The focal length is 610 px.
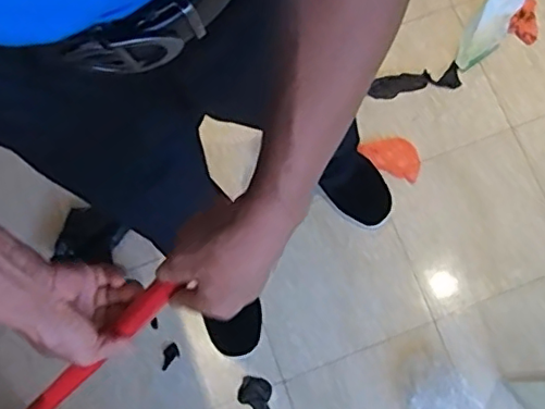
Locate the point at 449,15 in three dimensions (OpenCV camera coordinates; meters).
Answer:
(0.369, -0.392, 1.245)

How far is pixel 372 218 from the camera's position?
112.3cm

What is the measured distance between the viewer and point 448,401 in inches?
38.08

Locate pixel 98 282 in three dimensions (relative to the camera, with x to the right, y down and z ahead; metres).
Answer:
(-0.149, 0.068, 0.554)

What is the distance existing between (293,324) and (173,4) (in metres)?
0.813

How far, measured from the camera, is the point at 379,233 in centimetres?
113.3

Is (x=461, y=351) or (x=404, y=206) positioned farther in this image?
(x=404, y=206)

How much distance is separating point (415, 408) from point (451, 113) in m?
0.570

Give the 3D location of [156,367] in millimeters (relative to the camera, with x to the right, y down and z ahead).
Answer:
(-202, 289, 1106)

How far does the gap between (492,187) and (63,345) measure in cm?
87.2

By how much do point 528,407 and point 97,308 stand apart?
2.532 feet

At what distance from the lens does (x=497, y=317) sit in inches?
41.36

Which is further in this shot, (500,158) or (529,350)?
(500,158)

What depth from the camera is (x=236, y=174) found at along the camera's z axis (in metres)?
1.261

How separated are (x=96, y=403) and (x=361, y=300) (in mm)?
490

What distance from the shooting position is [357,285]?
1106mm

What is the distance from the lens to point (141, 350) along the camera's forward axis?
1.116m

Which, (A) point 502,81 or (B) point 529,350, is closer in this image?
(B) point 529,350

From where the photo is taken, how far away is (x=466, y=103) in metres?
1.184

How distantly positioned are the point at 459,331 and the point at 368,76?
831mm

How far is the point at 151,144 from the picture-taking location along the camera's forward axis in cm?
55.5
